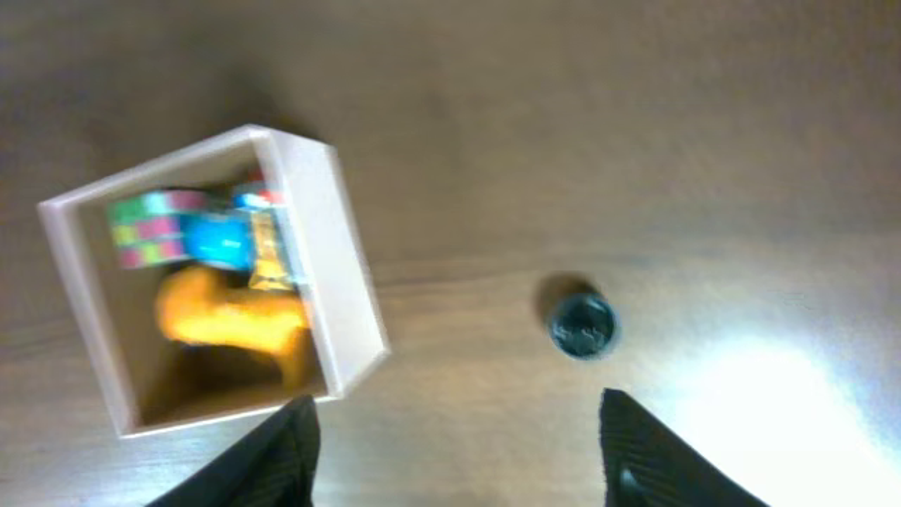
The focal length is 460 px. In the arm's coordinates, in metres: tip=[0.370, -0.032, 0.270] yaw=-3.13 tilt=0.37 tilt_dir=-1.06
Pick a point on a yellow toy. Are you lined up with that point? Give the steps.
Yellow toy: pixel (211, 314)
Spot straight below the gripper: (512, 258)
Error right in the picture ≈ -0.231 m
Error up in the picture ≈ -0.044 m
Picture right, in the arm's axes = (cos(yaw), sin(yaw)) = (cos(-3.13), sin(-3.13)) = (-1.000, -0.012)
Picture up, in the arm's axes = (-sin(yaw), cos(yaw)) = (0.012, -1.000)
Move = error right × picture right + error up × picture up = -0.231 × (-1.000, -0.012) + (-0.044) × (0.012, -1.000) = (0.230, 0.047) m
Goal = tip + move = (0.370, -0.032) + (0.230, 0.047) = (0.600, 0.015) m
Length of the move = √(0.230² + 0.047²) = 0.235 m
Lined up (within 0.02 m)? 0.235 ≥ 0.02, so no
